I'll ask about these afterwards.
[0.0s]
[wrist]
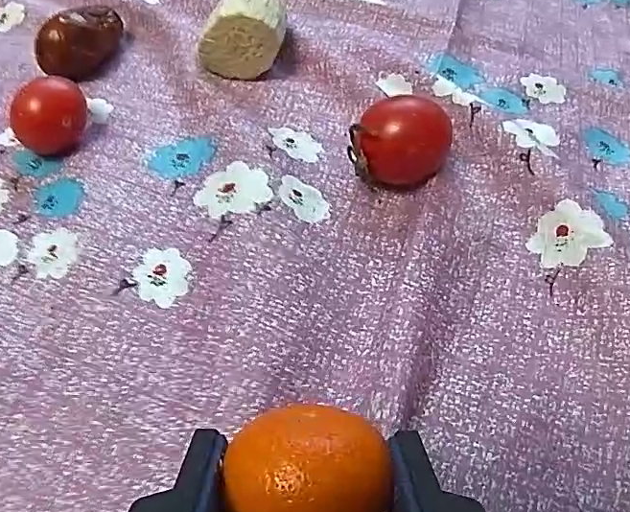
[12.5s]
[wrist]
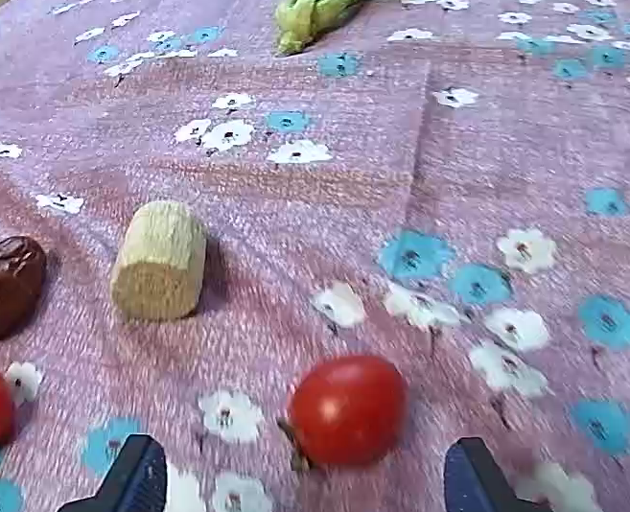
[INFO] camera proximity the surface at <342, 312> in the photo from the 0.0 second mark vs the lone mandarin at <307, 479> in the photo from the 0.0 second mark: the lone mandarin at <307, 479> in the photo from the 0.0 second mark
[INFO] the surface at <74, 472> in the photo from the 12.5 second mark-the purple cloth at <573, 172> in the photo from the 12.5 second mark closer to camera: the surface at <74, 472> in the photo from the 12.5 second mark
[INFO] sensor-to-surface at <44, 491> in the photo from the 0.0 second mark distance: 124 millimetres
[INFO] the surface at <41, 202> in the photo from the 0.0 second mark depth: 189 millimetres
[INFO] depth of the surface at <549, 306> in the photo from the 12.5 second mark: 184 millimetres
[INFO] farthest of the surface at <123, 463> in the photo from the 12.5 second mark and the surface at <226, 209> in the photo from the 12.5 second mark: the surface at <226, 209> in the photo from the 12.5 second mark
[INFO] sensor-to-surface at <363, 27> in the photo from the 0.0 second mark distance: 263 millimetres
